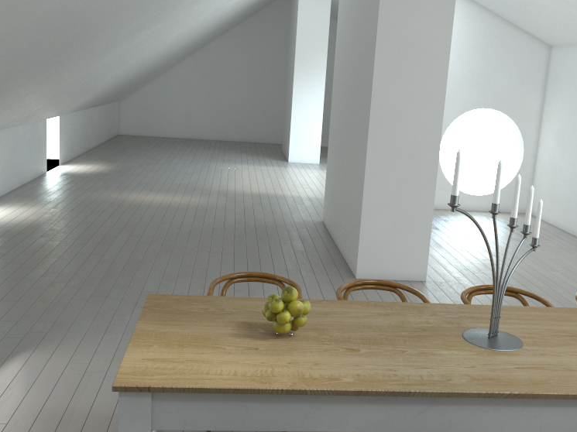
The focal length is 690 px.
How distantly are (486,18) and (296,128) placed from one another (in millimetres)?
5869

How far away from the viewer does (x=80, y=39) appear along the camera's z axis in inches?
265

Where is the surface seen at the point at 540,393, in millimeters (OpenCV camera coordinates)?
(938, 662, 2533)

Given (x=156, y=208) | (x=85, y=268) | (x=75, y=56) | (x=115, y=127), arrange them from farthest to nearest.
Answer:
(x=115, y=127)
(x=156, y=208)
(x=75, y=56)
(x=85, y=268)

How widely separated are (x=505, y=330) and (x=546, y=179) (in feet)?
25.7

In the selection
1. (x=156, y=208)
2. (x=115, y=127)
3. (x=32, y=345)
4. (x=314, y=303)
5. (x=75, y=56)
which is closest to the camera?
(x=314, y=303)

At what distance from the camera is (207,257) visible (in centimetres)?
712

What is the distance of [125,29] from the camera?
784 centimetres

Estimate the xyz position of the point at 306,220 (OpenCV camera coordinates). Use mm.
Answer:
(243, 57, 9286)

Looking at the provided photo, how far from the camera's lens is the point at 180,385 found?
243 cm

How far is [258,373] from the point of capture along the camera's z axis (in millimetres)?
2562

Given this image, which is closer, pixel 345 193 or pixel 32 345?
pixel 32 345

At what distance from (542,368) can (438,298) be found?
137 inches

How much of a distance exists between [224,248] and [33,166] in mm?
5024

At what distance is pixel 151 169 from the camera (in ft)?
42.4

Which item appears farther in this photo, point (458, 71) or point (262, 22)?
point (262, 22)

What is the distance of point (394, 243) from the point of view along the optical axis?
21.8 ft

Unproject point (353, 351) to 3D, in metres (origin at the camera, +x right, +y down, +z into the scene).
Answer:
(0.27, 0.56, 2.82)

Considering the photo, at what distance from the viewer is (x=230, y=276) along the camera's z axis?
4044mm

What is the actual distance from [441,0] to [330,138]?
118 inches

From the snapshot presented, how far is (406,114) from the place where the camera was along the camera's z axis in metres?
6.40

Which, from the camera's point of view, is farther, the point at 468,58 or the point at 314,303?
the point at 468,58

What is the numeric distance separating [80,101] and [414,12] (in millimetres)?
7821
